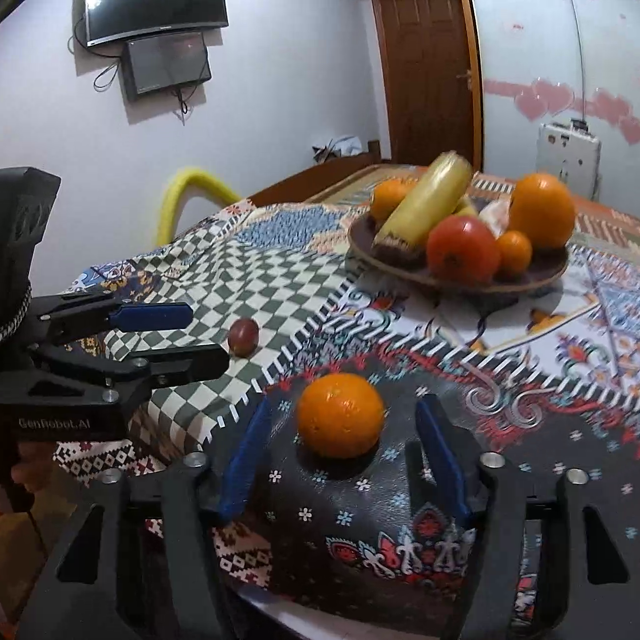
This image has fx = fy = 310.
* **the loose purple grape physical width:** 21 mm
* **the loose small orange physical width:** 36 mm
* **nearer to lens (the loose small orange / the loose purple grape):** the loose small orange
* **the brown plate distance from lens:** 166 mm
